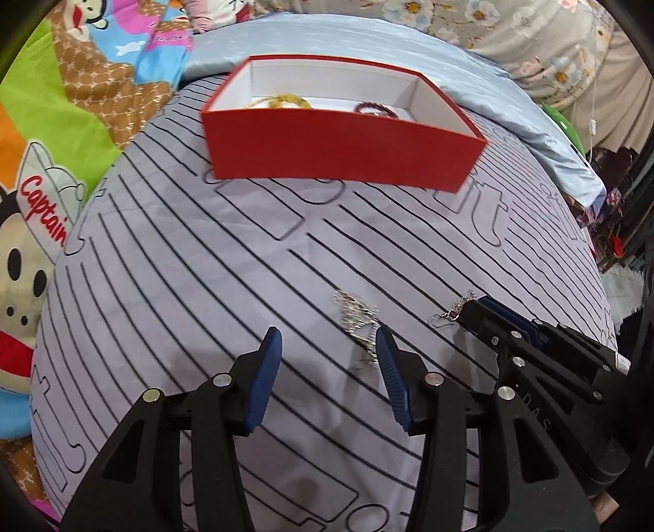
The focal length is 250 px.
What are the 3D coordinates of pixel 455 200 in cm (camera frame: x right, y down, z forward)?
(12.2, -6.2, 21.1)

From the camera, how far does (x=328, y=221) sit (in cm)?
18.0

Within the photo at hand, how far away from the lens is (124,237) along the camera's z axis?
0.496 ft

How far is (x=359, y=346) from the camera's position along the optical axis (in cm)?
14.0

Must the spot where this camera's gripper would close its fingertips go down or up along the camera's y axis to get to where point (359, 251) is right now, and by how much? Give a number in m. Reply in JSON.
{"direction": "up", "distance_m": 0.044}

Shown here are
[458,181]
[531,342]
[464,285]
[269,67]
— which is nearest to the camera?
[531,342]

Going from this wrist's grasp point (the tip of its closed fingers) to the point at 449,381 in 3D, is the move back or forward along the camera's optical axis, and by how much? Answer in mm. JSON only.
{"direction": "back", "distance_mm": 58}

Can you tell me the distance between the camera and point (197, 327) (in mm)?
133

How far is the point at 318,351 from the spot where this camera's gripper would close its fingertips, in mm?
15

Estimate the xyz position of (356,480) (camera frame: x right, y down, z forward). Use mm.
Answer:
(16, 117, 99)

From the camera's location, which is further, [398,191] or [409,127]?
[398,191]

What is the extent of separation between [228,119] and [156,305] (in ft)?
0.435

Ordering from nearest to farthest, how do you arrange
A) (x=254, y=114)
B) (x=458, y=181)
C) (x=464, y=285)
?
(x=254, y=114) → (x=464, y=285) → (x=458, y=181)

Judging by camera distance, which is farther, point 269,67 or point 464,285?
point 269,67

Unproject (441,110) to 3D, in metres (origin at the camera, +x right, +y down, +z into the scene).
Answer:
(0.128, -0.173, 0.220)

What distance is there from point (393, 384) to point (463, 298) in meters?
0.110

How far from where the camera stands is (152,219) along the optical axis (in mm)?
162

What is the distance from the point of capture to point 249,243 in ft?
0.538

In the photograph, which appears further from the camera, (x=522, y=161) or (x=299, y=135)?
(x=522, y=161)

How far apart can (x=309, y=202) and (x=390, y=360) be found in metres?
0.132

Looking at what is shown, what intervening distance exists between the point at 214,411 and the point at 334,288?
4.22 inches

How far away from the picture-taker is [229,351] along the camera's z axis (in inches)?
5.10

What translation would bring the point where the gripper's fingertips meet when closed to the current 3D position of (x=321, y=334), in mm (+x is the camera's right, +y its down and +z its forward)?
(-3, 5, 11)

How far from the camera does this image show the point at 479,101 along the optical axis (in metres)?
0.339

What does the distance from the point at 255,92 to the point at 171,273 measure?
26.5cm

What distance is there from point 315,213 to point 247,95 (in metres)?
0.204

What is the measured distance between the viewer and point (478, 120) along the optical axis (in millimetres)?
338
